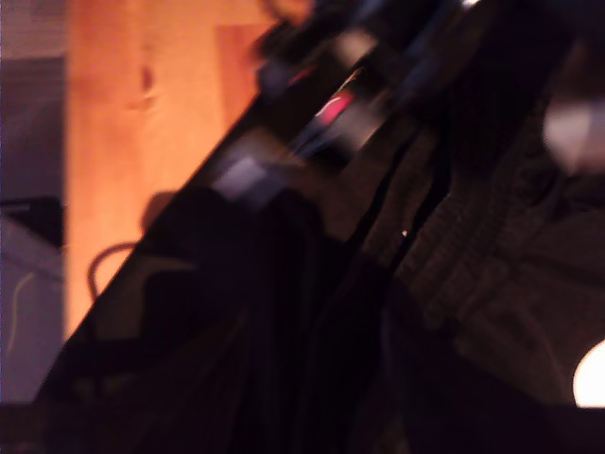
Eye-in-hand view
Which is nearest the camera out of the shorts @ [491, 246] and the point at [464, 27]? point at [464, 27]
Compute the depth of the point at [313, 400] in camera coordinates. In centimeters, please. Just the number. 21.9
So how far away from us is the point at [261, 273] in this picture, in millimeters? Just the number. 234
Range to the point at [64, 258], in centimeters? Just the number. 23.2
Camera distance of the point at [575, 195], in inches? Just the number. 10.3
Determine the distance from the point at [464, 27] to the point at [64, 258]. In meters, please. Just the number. 0.219
